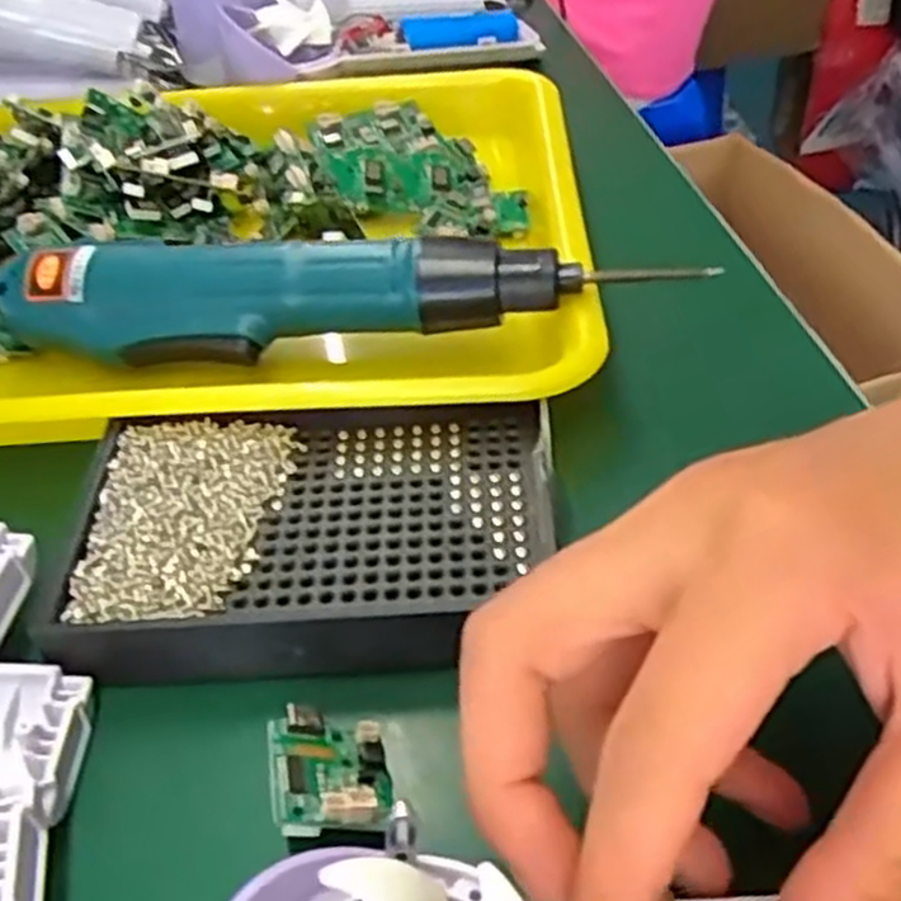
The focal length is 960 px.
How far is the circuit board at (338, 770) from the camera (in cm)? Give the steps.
Opposite edges: (302, 704), (302, 839)
Physical size ≈ 3.2 cm
Size in the image = 839 − 704 = 135 px
Distance = focal length × physical size / size in the image = 960 × 3.2 / 135 = 22.8 cm
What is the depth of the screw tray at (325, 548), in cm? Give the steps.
Opposite edges: (68, 558), (556, 538)
Physical size ≈ 14.0 cm
Size in the image = √((556 − 68)² + (558 − 538)²) = 488 px
Distance = focal length × physical size / size in the image = 960 × 14.0 / 488 = 27.5 cm
